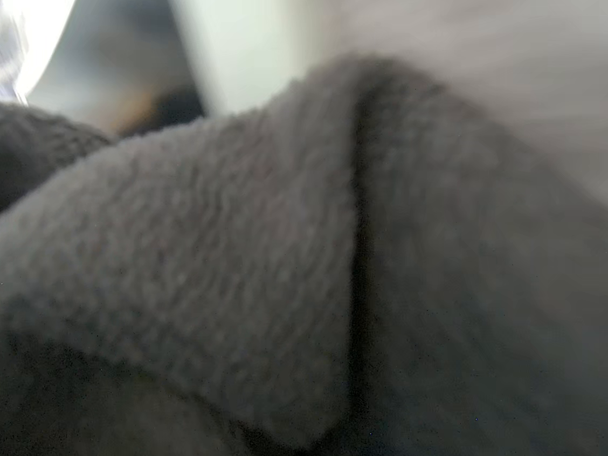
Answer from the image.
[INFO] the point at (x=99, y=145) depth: 6.4 cm.
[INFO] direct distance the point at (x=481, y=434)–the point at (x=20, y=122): 9.2 cm.
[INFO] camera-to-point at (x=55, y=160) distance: 6.1 cm.
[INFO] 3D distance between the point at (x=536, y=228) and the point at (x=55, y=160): 8.2 cm.
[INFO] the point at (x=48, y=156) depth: 6.0 cm.
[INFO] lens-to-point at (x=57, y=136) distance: 6.1 cm.
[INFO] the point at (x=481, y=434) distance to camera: 6.4 cm.
